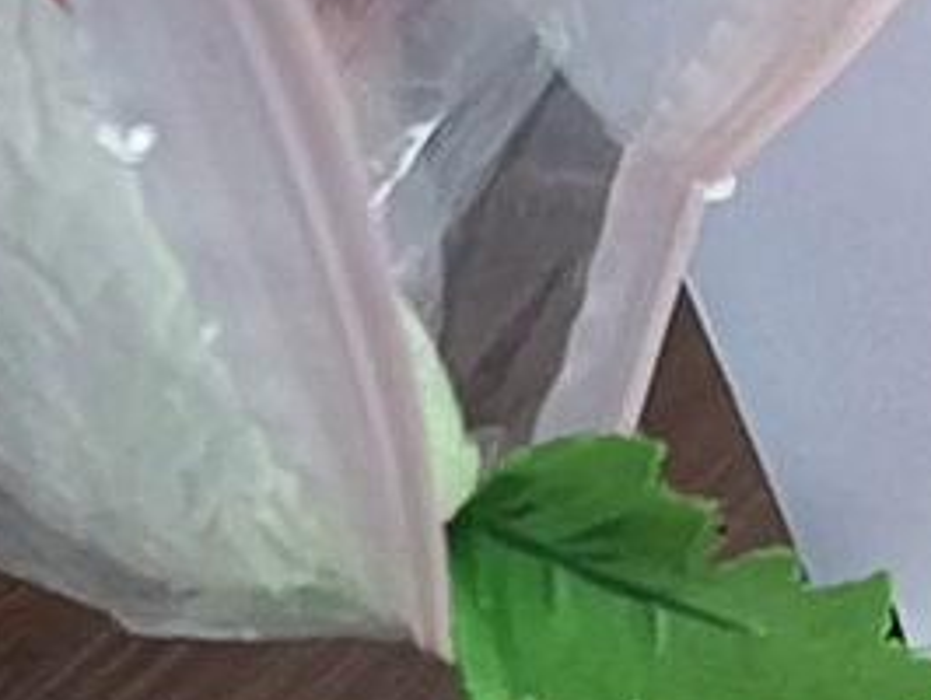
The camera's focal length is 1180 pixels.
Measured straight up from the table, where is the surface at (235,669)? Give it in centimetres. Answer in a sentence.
It's 0.0 centimeters up.
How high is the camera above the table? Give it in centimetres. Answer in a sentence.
It's 27.3 centimeters up.
